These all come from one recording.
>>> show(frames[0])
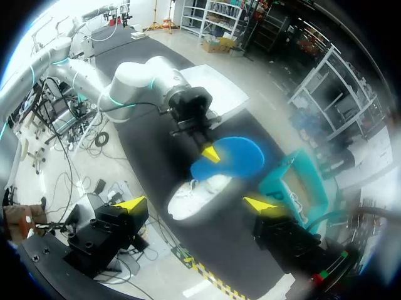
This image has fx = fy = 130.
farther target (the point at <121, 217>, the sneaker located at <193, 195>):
sneaker located at <193, 195>
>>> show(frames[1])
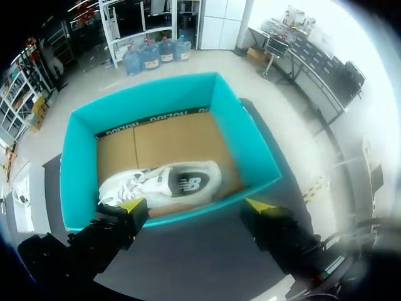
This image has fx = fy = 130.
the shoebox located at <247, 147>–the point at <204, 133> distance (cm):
14.9
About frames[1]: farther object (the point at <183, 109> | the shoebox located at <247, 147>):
point at <183, 109>
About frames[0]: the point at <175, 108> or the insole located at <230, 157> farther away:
point at <175, 108>
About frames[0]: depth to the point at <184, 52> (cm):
242.1
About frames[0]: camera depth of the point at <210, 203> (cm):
49.8
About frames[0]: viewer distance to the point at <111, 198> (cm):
93.7
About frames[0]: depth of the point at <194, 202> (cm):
40.4
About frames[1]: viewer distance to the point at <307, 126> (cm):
151.5
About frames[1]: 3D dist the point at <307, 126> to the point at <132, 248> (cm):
240.5
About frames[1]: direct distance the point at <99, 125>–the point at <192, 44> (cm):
276.3
